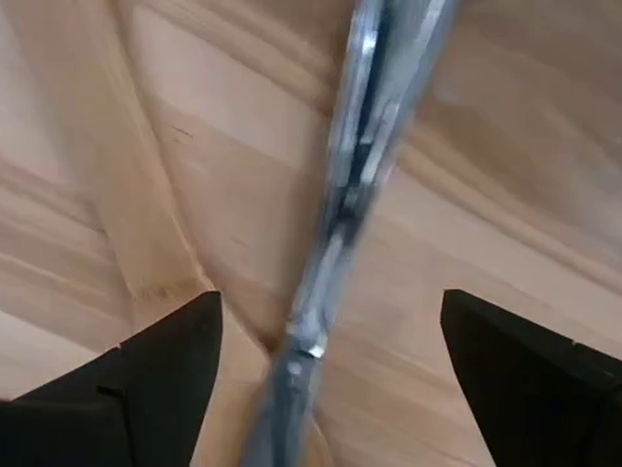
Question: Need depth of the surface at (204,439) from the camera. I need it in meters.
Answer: 0.164

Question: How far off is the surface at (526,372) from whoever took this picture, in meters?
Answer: 0.074

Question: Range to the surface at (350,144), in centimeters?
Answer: 11.3

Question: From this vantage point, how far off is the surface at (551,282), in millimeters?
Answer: 139

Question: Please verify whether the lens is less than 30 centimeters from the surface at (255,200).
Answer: Yes.

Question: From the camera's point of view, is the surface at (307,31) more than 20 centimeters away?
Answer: No.

